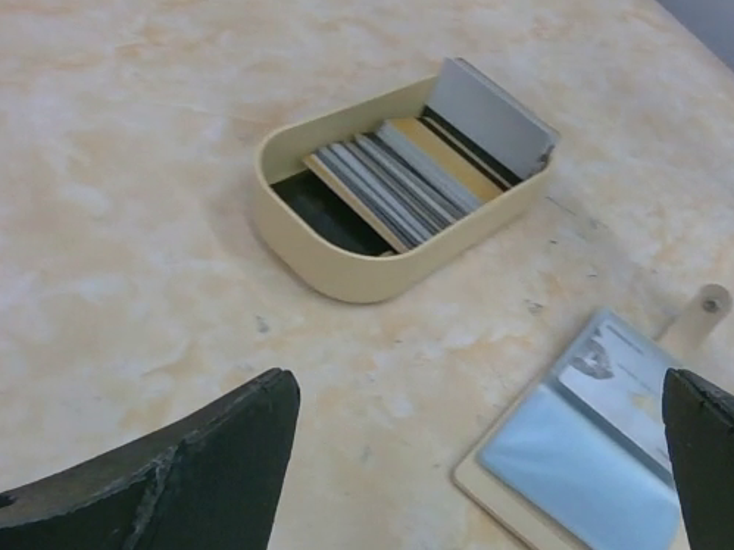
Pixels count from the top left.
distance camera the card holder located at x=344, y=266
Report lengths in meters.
0.311 m
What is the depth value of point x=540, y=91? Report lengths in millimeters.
520 mm
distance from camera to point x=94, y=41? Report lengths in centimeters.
42.7 cm
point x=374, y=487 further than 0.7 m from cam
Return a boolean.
false
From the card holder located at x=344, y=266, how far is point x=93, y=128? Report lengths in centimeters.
17.2 cm
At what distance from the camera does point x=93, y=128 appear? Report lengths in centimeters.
38.1 cm
